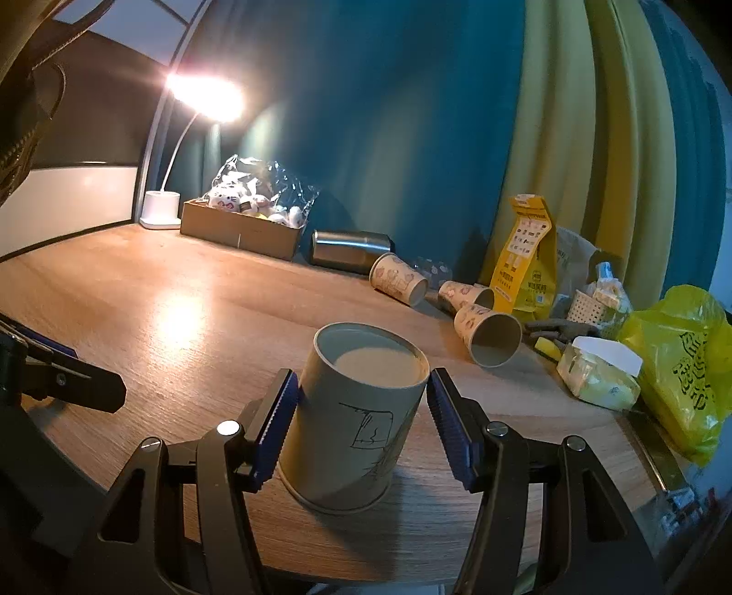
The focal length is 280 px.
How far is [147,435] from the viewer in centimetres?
11.1

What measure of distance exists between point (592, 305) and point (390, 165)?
509 millimetres

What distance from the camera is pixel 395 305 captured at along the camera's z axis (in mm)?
450

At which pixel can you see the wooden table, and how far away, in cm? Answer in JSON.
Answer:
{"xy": [182, 320], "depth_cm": 23.0}

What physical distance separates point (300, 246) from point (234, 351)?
1.391 feet

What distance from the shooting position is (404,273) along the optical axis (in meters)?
0.456

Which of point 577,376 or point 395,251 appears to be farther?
point 395,251

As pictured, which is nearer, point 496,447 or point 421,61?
point 496,447

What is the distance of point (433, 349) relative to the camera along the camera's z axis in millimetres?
332

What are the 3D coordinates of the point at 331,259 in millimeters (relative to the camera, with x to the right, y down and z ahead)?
(-60, -77, 538)

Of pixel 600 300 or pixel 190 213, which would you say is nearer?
pixel 600 300

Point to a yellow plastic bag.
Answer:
(681, 366)

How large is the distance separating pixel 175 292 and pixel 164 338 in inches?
3.81

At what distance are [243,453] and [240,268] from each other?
1.258 ft

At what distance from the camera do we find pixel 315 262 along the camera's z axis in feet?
1.759

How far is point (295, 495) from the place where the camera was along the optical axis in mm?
116

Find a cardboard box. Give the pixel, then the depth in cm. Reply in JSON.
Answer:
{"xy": [242, 228], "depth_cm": 49.1}

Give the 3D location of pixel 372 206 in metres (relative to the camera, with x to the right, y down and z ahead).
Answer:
(0.021, -0.211, 0.615)

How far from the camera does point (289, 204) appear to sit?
0.565 m

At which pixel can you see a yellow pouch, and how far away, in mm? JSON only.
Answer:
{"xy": [525, 261], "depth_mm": 458}

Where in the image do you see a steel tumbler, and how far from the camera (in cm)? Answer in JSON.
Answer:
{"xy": [347, 249], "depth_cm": 53.7}

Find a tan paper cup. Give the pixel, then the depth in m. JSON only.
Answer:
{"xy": [352, 420], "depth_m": 0.099}

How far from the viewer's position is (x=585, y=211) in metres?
0.573
